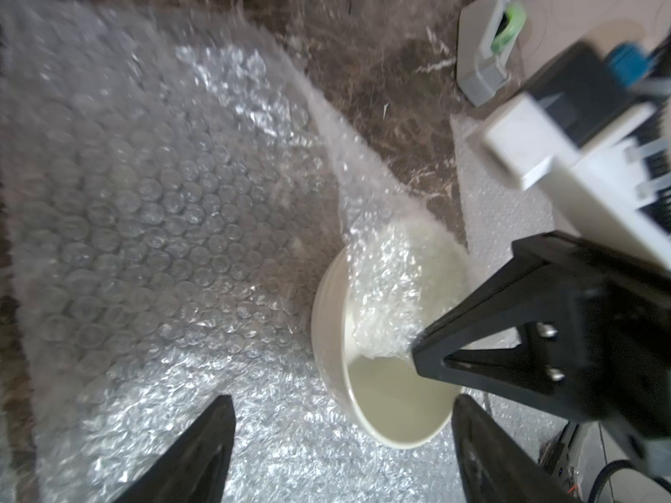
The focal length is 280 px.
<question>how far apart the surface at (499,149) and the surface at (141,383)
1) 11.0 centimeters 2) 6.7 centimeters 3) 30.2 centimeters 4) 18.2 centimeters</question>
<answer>4</answer>
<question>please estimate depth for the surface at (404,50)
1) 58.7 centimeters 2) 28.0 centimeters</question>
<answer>2</answer>
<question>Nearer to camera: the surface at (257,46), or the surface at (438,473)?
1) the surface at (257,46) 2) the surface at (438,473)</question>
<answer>1</answer>
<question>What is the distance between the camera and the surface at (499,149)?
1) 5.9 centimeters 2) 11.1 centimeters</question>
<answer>2</answer>
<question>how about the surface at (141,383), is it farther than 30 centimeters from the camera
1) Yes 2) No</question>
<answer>2</answer>
